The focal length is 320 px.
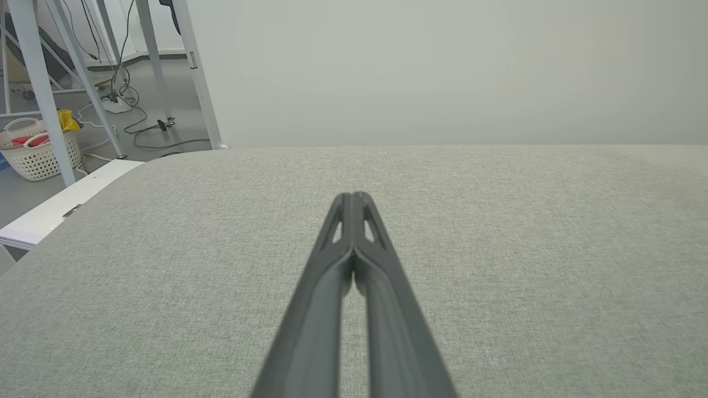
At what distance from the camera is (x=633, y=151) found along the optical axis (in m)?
0.449

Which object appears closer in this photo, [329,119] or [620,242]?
[620,242]

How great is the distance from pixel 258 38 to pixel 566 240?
60.0 centimetres

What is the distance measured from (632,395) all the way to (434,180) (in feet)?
0.785

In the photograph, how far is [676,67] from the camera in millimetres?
568

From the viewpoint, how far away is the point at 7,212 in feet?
3.179

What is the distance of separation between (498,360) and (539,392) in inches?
1.02

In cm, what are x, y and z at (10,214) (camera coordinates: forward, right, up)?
(95.6, -116.0, -5.8)

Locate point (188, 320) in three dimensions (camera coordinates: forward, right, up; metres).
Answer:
(0.229, -0.123, -0.090)

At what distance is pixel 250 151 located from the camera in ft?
1.537

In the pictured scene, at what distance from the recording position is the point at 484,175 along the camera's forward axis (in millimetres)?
377

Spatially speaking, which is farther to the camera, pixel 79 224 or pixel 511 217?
pixel 79 224

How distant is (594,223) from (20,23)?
125.3 cm

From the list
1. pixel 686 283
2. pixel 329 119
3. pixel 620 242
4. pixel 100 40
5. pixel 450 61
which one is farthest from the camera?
pixel 100 40

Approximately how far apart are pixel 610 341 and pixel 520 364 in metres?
0.067

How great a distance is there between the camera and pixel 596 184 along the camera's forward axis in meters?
0.360

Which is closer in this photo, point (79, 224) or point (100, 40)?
point (79, 224)

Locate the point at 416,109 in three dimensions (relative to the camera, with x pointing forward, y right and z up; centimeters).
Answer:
(65.3, 13.2, 19.0)

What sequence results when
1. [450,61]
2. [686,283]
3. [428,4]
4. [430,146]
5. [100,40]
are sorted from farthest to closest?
[100,40], [450,61], [428,4], [430,146], [686,283]

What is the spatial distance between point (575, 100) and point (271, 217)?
2.108 feet

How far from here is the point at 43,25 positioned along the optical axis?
1847 mm

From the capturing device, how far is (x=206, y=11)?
56.3cm

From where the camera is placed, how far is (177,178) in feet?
1.301
